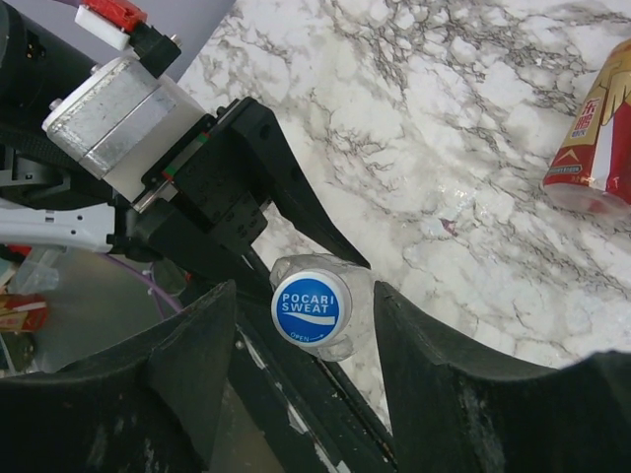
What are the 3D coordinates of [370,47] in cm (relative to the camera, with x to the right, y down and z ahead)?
(6.9, -25.4, 51.0)

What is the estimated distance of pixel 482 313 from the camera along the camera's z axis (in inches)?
15.95

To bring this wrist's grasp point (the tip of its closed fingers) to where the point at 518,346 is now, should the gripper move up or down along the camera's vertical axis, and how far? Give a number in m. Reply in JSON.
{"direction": "down", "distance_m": 0.088}

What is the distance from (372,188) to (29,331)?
777mm

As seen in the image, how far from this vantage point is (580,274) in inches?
14.54

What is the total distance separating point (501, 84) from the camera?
0.426 m

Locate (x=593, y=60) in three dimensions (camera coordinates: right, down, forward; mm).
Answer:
(279, -181, 387)

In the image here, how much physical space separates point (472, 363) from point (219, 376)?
0.081 m

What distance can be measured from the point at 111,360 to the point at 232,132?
0.477 feet

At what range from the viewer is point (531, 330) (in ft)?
1.254

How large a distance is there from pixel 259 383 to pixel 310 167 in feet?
0.992

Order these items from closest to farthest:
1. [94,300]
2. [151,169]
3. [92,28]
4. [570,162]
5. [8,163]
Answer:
[92,28], [151,169], [8,163], [570,162], [94,300]

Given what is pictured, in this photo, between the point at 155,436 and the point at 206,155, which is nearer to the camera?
the point at 155,436

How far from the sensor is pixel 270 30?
1.960 feet

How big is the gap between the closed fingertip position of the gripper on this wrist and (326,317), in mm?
14

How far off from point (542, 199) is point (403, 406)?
37.4 cm

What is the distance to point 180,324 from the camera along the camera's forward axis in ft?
0.325

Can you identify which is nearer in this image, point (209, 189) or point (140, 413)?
point (140, 413)

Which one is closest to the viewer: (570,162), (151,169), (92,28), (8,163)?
(92,28)

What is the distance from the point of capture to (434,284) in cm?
43.3

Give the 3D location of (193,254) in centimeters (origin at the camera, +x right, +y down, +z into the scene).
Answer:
(-6.3, 0.8, 19.6)

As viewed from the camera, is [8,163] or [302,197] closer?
[302,197]

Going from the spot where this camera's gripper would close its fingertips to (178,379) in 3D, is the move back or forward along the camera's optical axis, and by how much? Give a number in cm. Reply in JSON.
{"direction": "back", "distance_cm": 6.1}

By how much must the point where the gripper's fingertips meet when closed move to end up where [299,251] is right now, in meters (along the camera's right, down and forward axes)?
(-0.020, -0.003, 0.373)

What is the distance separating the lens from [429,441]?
7.2 cm

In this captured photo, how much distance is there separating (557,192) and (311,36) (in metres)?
0.400

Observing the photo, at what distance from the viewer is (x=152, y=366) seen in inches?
2.95
